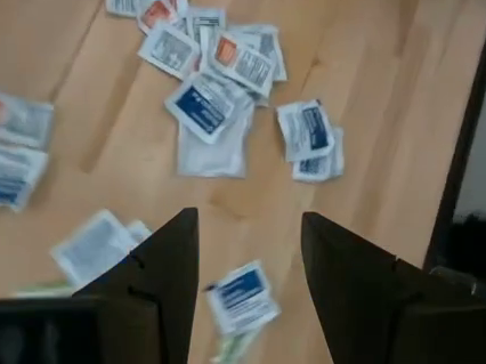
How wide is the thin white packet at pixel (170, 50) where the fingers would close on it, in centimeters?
About 4 cm.
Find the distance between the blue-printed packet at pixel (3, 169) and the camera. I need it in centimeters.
About 25 cm.
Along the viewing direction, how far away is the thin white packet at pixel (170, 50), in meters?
About 0.29 m.
